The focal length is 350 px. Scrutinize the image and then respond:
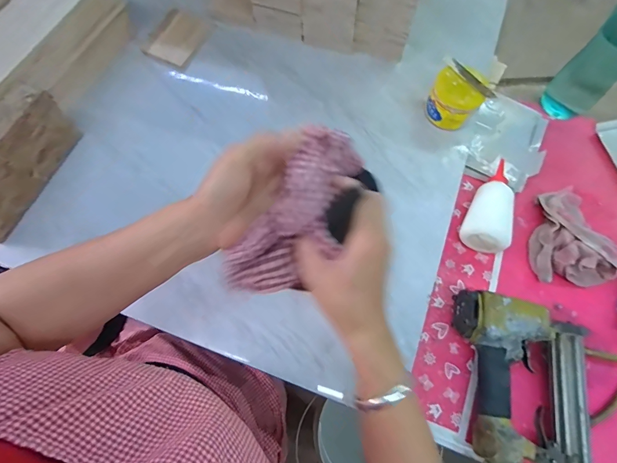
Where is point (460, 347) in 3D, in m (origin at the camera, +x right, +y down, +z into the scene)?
(0.205, 0.157, 0.467)

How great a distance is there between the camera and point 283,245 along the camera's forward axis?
0.333 meters

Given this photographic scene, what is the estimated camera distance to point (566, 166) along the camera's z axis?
1.838 feet

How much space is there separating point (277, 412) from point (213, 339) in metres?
0.157

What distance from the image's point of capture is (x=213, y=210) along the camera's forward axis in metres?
0.301

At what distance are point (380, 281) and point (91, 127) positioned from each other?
0.547m

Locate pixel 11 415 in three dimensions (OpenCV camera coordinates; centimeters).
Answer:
(-18.1, 11.2, 21.1)

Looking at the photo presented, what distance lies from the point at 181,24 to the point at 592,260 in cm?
77.2

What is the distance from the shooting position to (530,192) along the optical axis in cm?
54.9

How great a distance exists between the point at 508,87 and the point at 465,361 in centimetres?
48.5

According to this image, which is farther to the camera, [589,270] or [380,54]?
[380,54]

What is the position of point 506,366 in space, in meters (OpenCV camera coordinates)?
(0.243, 0.166, 0.424)

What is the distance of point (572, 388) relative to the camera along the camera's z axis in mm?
428

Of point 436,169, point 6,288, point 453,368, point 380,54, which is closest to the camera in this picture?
point 6,288

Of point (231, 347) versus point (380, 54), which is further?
point (380, 54)

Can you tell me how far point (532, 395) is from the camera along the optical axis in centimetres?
44.5

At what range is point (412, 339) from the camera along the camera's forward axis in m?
0.454

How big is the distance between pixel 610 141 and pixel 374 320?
575mm

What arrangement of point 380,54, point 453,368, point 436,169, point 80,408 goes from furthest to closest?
point 380,54
point 436,169
point 453,368
point 80,408

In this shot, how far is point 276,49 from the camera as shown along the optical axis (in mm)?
626

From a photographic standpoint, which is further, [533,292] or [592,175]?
[592,175]

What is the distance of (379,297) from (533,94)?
0.563m

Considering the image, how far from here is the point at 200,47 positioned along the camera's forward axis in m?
0.619
